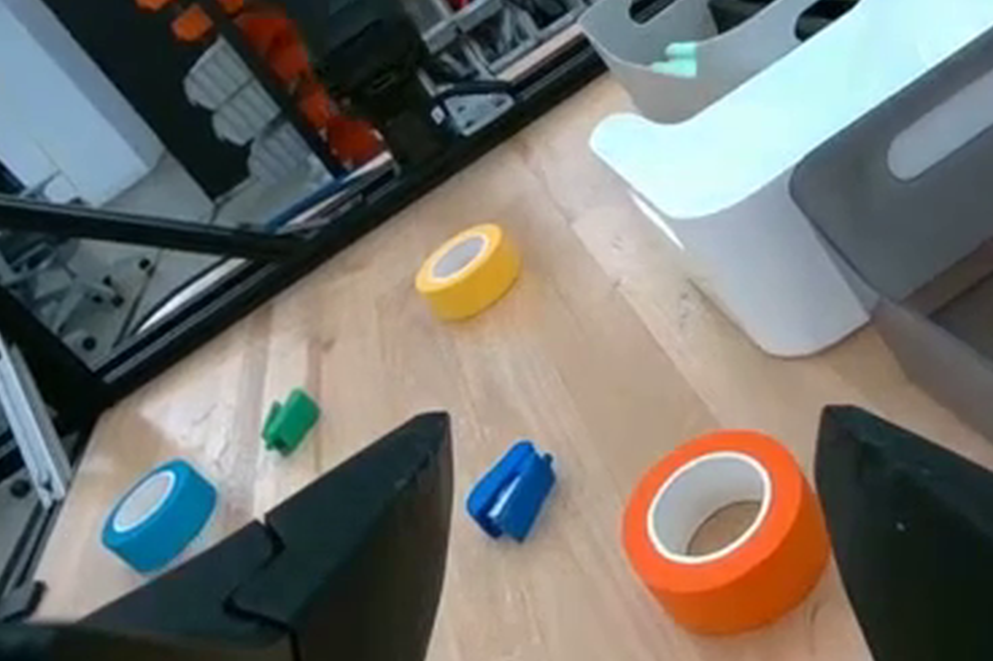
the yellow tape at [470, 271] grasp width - 6 centimetres
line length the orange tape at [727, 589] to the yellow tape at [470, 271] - 29 centimetres
